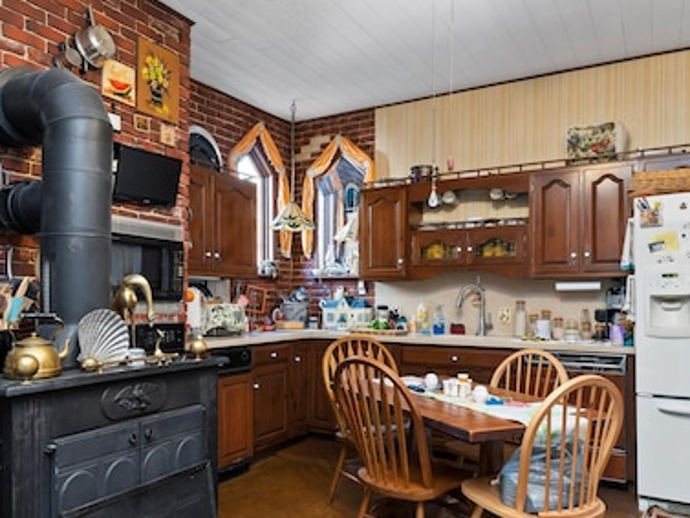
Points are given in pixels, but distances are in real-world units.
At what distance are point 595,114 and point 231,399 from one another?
338cm

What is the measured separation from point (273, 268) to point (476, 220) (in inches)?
71.7

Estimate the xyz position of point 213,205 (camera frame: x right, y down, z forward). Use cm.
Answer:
(-99, -38, 411)

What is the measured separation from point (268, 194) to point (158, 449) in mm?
3467

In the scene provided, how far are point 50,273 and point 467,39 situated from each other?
10.1ft

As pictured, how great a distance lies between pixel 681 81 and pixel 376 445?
136 inches

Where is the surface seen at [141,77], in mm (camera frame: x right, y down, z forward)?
(-1170, -1027, 3196)

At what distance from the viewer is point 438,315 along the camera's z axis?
4.83m

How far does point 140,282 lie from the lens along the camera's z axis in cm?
241

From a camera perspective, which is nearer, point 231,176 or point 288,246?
point 231,176

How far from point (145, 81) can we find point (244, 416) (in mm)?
2199

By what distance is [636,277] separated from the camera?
3.49m

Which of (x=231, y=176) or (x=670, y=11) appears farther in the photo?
(x=231, y=176)

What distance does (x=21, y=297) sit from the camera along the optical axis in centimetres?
198

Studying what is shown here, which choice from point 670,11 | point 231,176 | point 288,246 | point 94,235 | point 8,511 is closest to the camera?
point 8,511

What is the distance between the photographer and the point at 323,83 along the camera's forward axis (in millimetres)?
4634

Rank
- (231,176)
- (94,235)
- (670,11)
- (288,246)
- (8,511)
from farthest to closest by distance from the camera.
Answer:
(288,246) → (231,176) → (670,11) → (94,235) → (8,511)

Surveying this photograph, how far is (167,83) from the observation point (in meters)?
3.37

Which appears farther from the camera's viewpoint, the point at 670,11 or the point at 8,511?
the point at 670,11

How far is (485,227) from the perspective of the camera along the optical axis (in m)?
4.51

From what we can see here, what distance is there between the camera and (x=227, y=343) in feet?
11.9

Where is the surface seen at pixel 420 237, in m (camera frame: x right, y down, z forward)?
(0.60, -0.17, 4.77)

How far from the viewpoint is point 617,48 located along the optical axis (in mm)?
4162
